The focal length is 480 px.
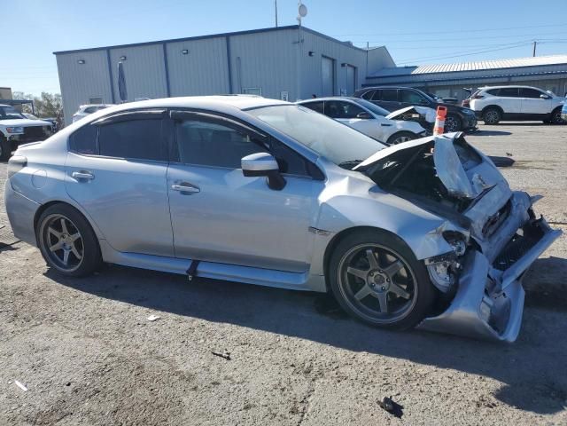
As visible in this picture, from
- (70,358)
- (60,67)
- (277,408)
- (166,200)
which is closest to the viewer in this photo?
(277,408)

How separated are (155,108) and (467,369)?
3223mm

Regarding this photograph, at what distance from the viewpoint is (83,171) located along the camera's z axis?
14.2 feet

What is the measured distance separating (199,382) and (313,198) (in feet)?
4.81

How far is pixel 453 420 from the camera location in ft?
8.05

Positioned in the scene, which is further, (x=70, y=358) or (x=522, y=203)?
(x=522, y=203)

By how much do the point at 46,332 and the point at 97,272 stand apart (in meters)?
1.11

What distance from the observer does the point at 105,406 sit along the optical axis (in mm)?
2684

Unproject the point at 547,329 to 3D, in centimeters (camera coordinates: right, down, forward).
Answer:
(184, 81, 331)

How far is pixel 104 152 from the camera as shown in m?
4.37

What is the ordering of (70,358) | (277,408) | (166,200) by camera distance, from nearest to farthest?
(277,408), (70,358), (166,200)

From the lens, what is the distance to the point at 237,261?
151 inches

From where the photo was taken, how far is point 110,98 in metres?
30.8

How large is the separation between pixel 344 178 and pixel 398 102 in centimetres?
1484

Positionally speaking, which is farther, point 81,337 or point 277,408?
point 81,337

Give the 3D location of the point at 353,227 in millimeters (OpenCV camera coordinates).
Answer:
(490, 102, 3316)

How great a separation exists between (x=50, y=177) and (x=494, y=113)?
21898 millimetres

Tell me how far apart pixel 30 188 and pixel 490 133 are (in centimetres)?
1732

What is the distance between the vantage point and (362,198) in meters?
3.34

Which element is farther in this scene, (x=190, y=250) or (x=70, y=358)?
(x=190, y=250)

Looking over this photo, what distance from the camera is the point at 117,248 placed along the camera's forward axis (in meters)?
4.30

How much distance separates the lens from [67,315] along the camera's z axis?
384cm

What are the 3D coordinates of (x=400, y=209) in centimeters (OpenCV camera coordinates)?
(79, -2, 322)
